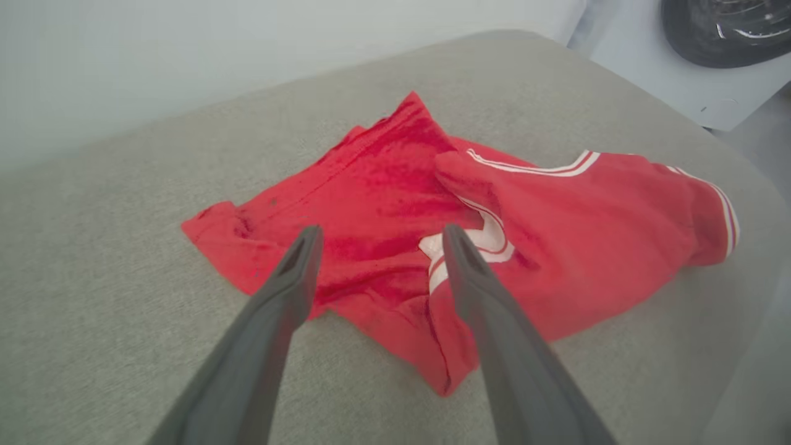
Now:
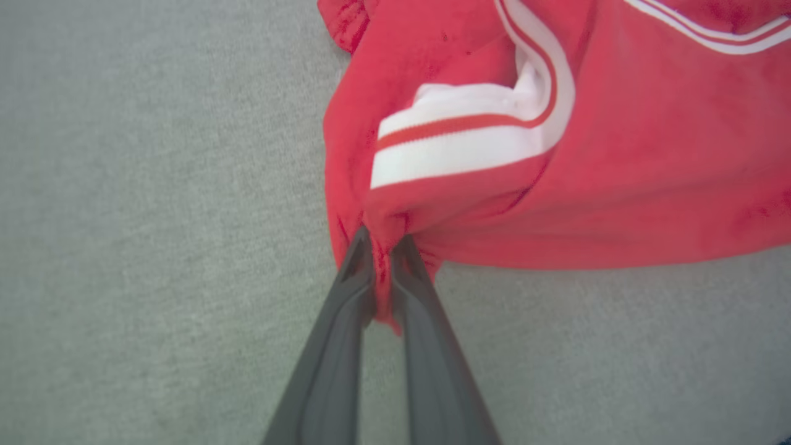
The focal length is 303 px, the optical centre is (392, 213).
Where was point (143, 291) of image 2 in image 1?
out of view
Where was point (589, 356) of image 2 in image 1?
out of view
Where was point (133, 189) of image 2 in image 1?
out of view
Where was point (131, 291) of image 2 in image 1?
out of view
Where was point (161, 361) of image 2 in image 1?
out of view
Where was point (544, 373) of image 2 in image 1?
out of view
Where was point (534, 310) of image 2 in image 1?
out of view
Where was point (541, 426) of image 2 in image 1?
out of view
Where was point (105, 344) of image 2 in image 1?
out of view
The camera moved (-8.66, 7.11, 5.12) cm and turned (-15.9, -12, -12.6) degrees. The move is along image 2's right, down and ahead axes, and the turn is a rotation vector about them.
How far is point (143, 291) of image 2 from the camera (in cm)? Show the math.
Same point in image 1: out of view, so can't triangulate
Depth ≈ 12.9 cm
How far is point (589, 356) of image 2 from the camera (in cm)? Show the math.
Same point in image 1: out of view, so can't triangulate
Depth ≈ 12.8 cm
